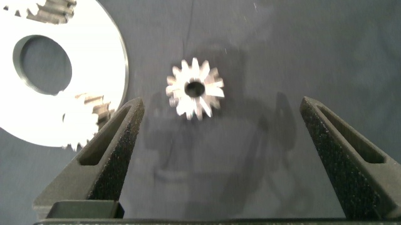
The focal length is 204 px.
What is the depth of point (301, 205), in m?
0.19
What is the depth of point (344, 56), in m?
0.16
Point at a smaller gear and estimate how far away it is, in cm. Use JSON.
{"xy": [195, 89], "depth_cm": 15.0}
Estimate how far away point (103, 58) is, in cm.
16.0
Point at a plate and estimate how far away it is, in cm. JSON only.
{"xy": [88, 69], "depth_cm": 16.2}
